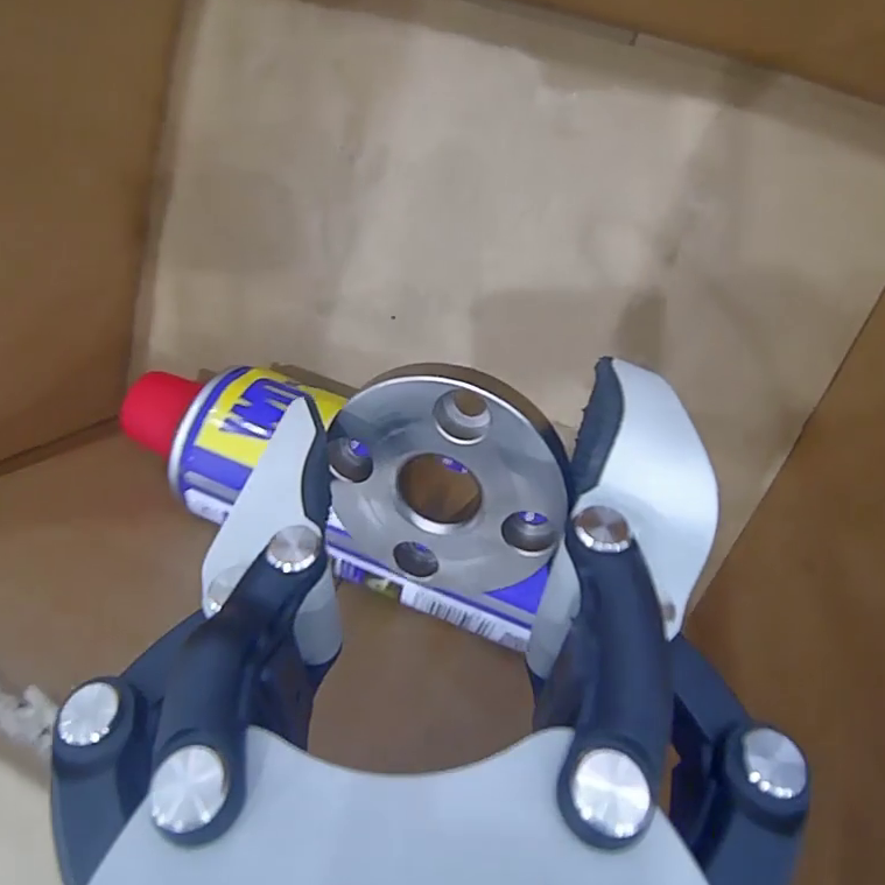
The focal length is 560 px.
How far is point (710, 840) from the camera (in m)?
0.065
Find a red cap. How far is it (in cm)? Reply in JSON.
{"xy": [156, 404], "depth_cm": 22.5}
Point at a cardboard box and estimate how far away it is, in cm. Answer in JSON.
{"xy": [21, 147], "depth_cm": 17.8}
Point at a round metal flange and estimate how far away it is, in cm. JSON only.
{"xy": [447, 421], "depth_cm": 11.6}
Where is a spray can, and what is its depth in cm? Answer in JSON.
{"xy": [208, 429], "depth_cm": 20.1}
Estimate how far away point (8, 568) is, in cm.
17.5
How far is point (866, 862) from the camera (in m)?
0.111
